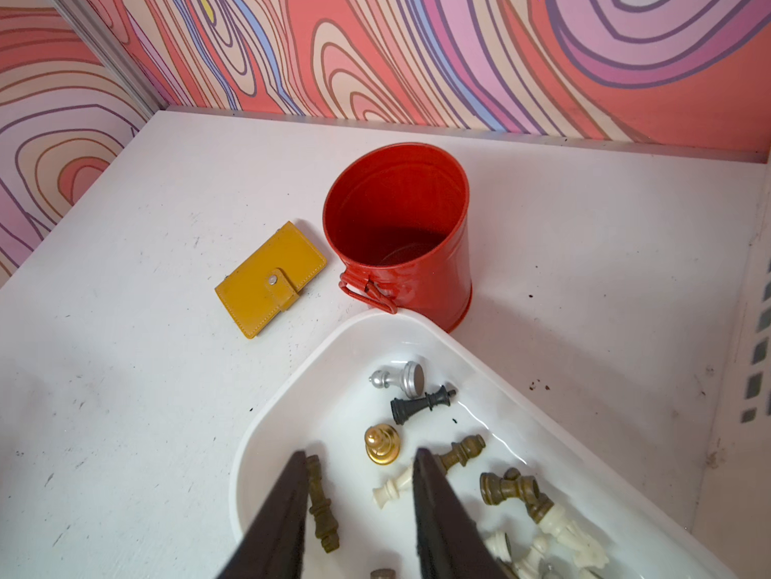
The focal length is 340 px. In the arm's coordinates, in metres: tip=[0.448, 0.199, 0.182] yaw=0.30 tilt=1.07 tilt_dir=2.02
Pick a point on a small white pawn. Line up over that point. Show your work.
Small white pawn: pixel (394, 486)
Spot straight below the gripper: (429, 497)
Offset right in the image: about -0.022 m
Offset up in the image: about 0.006 m
Image right, in the arm's axes = (cos(yaw), sin(yaw)) = (cos(0.30), sin(0.30)) = (0.955, 0.296)
Image up, in the arm's axes = (-sin(yaw), cos(yaw)) = (-0.296, 0.955)
Move = offset right * image right + offset up * image up = -0.022 * (0.955, 0.296) + 0.006 * (-0.296, 0.955) = (-0.023, -0.001) m
Goal = tip + move = (0.448, 0.199) + (-0.023, -0.001) = (0.425, 0.198) m
Length of the move = sqrt((-0.023)^2 + (-0.001)^2) = 0.023 m
Lined up before the move (within 0.02 m)? 0.023 >= 0.02, so no
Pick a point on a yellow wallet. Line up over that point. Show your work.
Yellow wallet: pixel (258, 292)
Spot straight below the gripper: (429, 497)
Offset right in the image: about -0.155 m
Offset up in the image: about 0.165 m
Image right, in the arm's axes = (cos(yaw), sin(yaw)) = (cos(0.30), sin(0.30)) = (0.955, 0.296)
Image up, in the arm's axes = (-sin(yaw), cos(yaw)) = (-0.296, 0.955)
Move = offset right * image right + offset up * image up = -0.155 * (0.955, 0.296) + 0.165 * (-0.296, 0.955) = (-0.197, 0.112) m
Goal = tip + move = (0.448, 0.199) + (-0.197, 0.112) = (0.251, 0.311) m
Length of the move = sqrt((-0.197)^2 + 0.112^2) = 0.227 m
Lined up before the move (within 0.02 m)? 0.227 >= 0.02, so no
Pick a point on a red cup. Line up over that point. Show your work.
Red cup: pixel (394, 219)
Spot straight below the gripper: (429, 497)
Offset right in the image: about -0.004 m
Offset up in the image: about 0.180 m
Image right, in the arm's axes = (cos(yaw), sin(yaw)) = (cos(0.30), sin(0.30)) = (0.955, 0.296)
Image up, in the arm's axes = (-sin(yaw), cos(yaw)) = (-0.296, 0.955)
Move = offset right * image right + offset up * image up = -0.004 * (0.955, 0.296) + 0.180 * (-0.296, 0.955) = (-0.057, 0.171) m
Goal = tip + move = (0.448, 0.199) + (-0.057, 0.171) = (0.391, 0.370) m
Length of the move = sqrt((-0.057)^2 + 0.171^2) = 0.180 m
Lined up before the move (within 0.02 m)? 0.180 >= 0.02, so no
